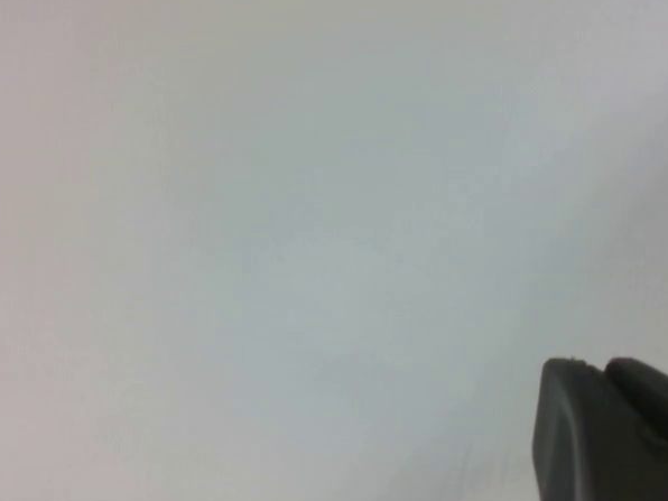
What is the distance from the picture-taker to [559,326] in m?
0.550

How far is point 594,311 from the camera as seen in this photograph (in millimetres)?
545

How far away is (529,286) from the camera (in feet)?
1.772

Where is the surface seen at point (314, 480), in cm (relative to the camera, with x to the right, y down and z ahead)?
(-1.8, 20.6, 60.4)

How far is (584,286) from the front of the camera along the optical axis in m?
0.539

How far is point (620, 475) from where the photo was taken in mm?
72

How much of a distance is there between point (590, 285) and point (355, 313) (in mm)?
187

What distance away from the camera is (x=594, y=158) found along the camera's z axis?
509 millimetres

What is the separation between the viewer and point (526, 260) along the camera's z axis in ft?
1.751

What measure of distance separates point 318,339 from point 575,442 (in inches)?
18.95

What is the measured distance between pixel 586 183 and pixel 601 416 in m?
0.461

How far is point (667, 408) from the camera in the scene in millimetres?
92

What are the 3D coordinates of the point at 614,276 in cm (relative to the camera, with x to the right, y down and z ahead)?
(22.1, 2.0, 53.6)

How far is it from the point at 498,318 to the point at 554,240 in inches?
3.02

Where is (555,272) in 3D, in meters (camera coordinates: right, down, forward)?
(0.175, 0.018, 0.536)

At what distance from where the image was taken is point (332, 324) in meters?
0.554
